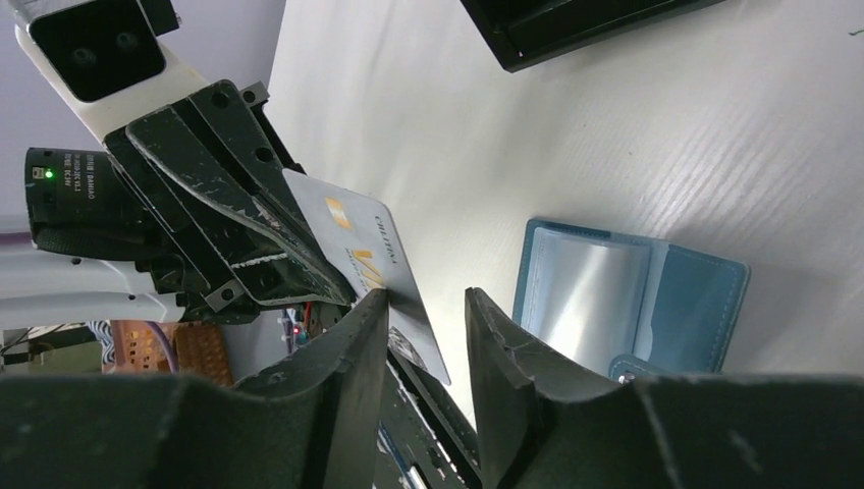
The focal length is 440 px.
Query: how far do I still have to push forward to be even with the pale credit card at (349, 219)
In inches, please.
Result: 0.5 in.
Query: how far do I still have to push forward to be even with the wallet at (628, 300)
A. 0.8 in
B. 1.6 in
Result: B
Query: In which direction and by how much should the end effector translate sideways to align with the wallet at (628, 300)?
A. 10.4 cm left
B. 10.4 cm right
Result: B
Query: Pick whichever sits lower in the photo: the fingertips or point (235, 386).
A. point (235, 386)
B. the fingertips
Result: A
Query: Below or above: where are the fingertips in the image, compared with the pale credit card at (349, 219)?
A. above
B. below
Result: B
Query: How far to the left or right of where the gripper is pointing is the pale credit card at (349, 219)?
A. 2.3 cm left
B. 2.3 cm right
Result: A
